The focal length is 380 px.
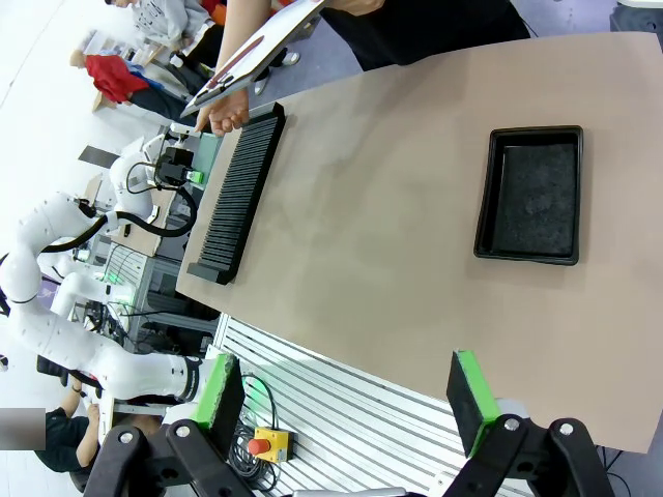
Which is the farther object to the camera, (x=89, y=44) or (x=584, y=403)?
(x=89, y=44)

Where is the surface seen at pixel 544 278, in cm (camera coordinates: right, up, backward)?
(26.3, -2.7, -41.2)

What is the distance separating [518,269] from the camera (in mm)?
440

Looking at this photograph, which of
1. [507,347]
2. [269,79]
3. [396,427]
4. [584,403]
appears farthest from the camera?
[269,79]

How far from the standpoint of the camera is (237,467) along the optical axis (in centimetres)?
88.8

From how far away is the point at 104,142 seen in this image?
4.104 meters

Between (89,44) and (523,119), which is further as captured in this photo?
(89,44)

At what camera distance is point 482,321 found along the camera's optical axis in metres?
0.455

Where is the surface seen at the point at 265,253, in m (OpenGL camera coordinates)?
(-0.148, 0.006, -0.814)

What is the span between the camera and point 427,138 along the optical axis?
0.596 metres

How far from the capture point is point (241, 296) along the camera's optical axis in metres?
0.832

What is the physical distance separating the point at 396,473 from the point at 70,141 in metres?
5.009

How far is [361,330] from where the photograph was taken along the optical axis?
23.01 inches

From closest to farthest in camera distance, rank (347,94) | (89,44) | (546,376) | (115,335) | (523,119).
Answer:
(546,376) → (523,119) → (347,94) → (115,335) → (89,44)

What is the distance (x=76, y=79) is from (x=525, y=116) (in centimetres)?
514.9

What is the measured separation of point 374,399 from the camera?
69.9cm

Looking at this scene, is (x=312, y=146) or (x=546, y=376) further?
(x=312, y=146)

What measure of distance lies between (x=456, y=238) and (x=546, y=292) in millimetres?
156

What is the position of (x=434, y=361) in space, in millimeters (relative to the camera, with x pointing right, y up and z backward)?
(140, -146, -485)

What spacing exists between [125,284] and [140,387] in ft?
4.714

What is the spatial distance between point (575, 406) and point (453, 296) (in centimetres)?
22.4

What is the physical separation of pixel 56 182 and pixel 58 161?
0.904ft

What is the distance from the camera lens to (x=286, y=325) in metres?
0.706
